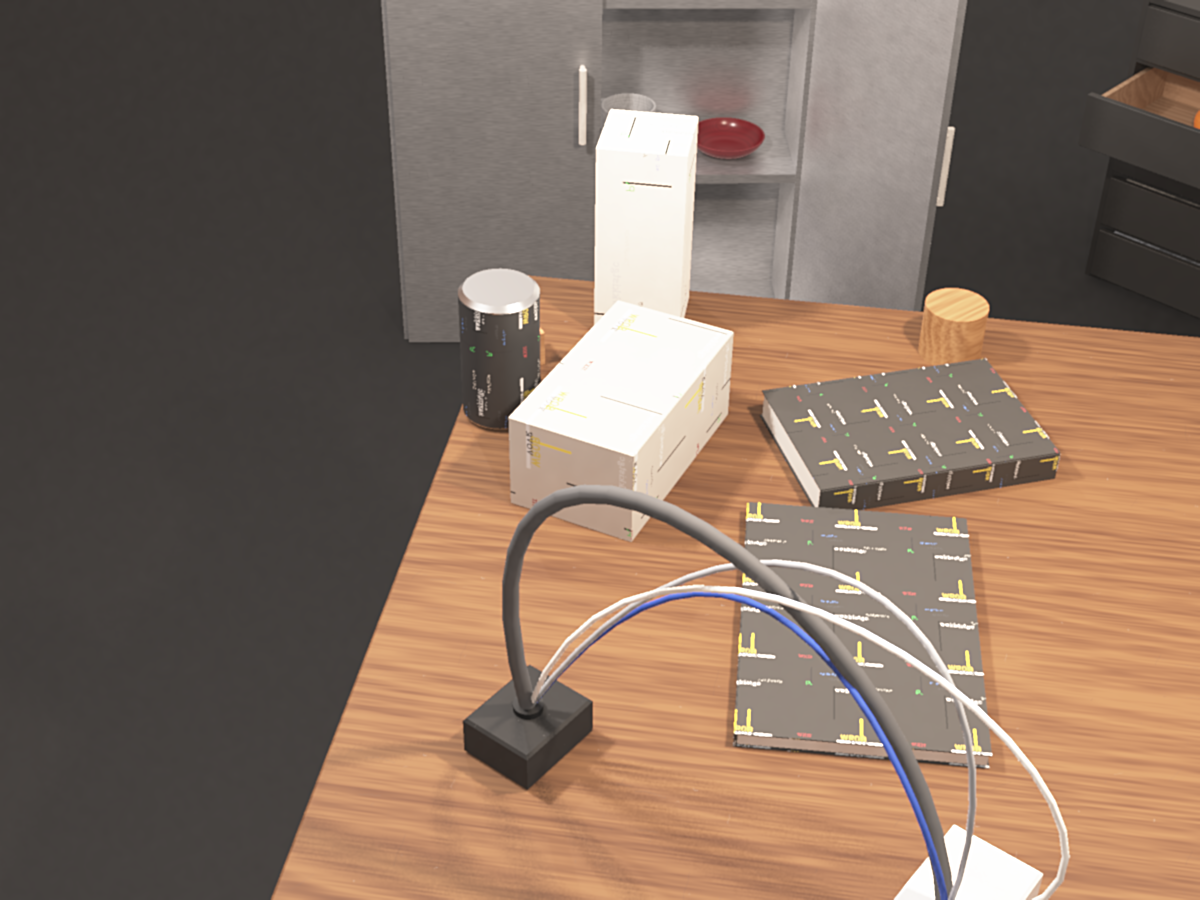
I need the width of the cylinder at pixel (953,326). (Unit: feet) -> 0.2
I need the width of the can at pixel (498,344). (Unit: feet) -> 0.2
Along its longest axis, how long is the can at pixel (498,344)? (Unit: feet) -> 0.4
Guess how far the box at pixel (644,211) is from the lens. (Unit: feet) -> 4.7
